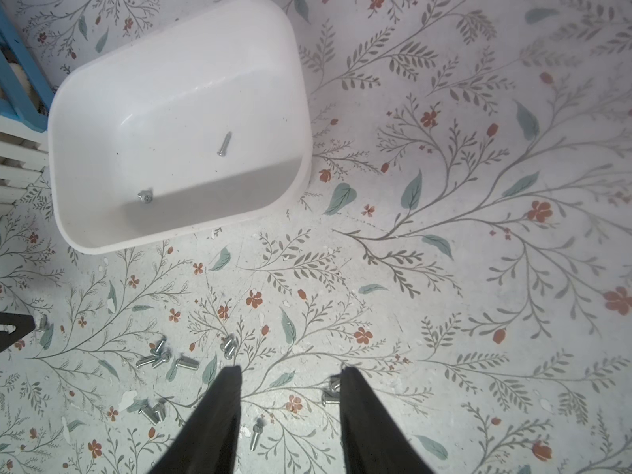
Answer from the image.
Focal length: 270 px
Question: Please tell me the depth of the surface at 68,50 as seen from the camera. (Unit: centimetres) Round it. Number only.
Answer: 30

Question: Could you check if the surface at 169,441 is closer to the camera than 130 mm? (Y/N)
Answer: N

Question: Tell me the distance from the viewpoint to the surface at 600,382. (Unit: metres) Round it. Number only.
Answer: 0.21

